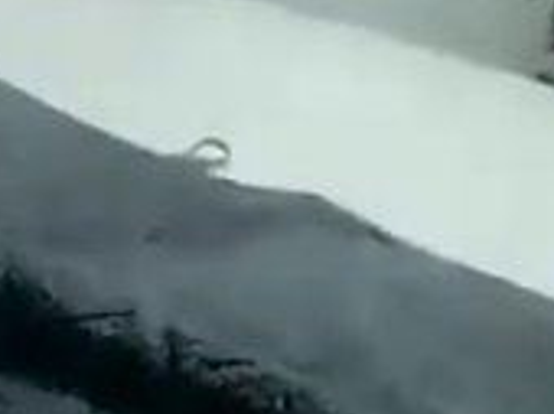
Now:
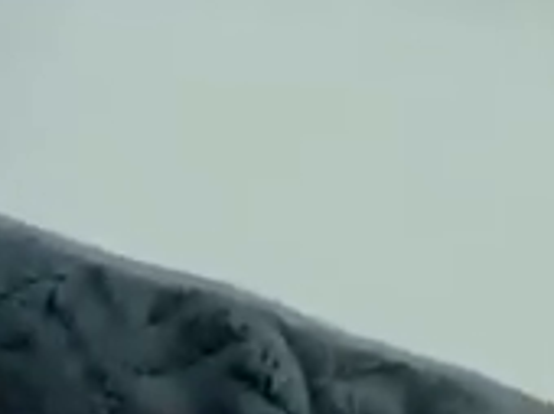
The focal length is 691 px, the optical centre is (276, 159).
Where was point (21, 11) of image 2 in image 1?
[396, 152]
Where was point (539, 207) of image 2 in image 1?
out of view
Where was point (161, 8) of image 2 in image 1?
[472, 163]
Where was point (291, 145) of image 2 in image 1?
out of view
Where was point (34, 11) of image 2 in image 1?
[404, 154]
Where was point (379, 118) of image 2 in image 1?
out of view
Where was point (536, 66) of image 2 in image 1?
out of view
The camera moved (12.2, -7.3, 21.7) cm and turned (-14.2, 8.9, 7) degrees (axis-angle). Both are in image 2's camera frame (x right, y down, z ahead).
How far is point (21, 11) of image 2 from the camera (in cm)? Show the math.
Match in image 1: (396, 152)
Lens distortion: too large to triangulate
Depth by eye ≈ 30.3 cm
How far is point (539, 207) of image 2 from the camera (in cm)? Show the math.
Match in image 1: out of view, so can't triangulate
Depth by eye ≈ 22.5 cm
